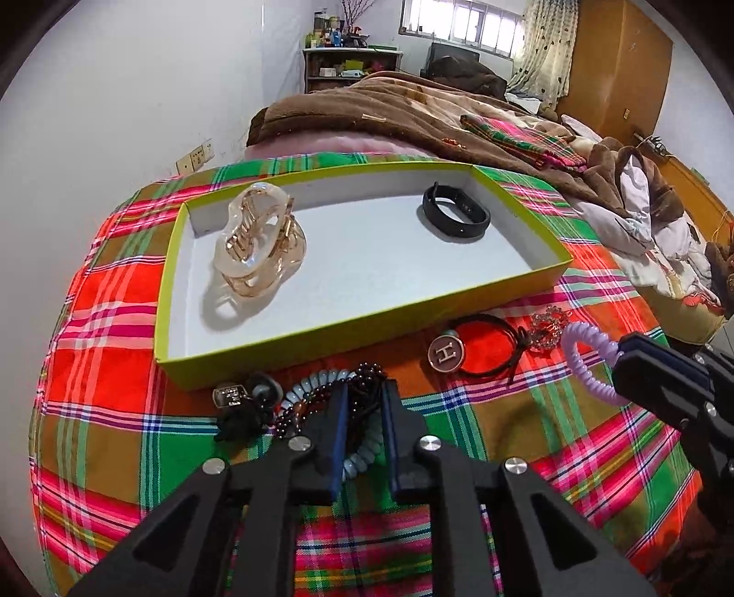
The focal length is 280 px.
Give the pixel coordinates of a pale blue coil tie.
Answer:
(312,384)

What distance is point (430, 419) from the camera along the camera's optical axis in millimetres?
130

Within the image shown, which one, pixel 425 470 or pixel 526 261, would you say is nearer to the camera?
pixel 425 470

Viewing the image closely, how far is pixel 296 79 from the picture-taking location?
1.460m

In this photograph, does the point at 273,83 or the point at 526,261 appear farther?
the point at 273,83

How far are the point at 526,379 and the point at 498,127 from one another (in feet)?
2.612

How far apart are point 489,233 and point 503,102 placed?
169.6 cm

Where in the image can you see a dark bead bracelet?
(298, 413)

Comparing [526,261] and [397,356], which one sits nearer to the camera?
[397,356]

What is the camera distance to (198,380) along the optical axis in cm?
11.8

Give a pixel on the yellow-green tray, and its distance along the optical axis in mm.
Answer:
(367,329), 133 mm

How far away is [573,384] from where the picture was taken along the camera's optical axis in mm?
143

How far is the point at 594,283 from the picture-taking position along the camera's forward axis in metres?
0.204

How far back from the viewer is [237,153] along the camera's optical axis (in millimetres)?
1159

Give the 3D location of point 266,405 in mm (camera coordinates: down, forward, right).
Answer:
(40, 117, -43)

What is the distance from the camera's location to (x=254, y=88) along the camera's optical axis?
1.070 metres

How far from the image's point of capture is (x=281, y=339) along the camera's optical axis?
0.376 feet

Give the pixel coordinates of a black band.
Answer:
[457, 216]

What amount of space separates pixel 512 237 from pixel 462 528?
9.45 inches

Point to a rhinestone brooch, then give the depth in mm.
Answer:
[548,326], 159 mm

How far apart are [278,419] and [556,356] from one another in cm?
17.2

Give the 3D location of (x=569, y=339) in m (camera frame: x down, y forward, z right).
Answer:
(0.011, 0.103, 0.093)
